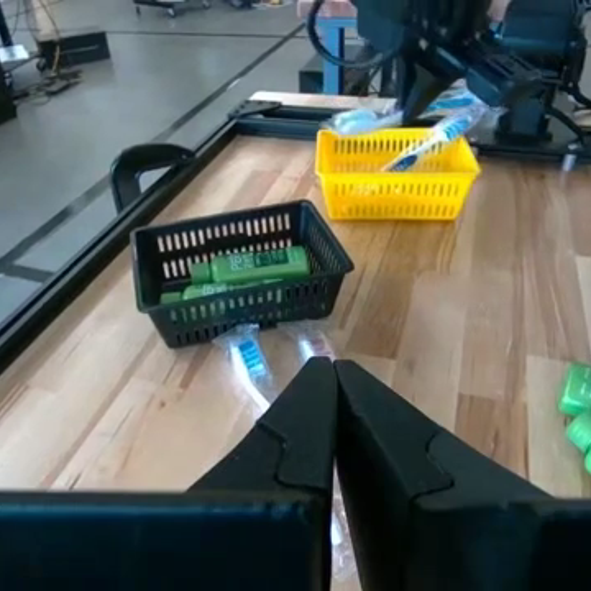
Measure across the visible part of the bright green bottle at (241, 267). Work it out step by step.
Real size ≈ 9.9 cm
Opposite edges: (190, 273), (308, 260)
Size in the image = sqrt((308 - 190)^2 + (273 - 260)^2) = 119 px
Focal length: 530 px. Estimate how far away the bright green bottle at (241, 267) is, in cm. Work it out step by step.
Distance from the camera = focal length * real size / size in the image = 530 * 9.9 / 119 = 44.1 cm
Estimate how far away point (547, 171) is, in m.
0.612
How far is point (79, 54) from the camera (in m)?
4.538
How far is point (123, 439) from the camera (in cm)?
33.9
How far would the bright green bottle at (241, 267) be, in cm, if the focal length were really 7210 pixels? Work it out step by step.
Distance from the camera = focal length * real size / size in the image = 7210 * 9.9 / 119 = 599.8 cm
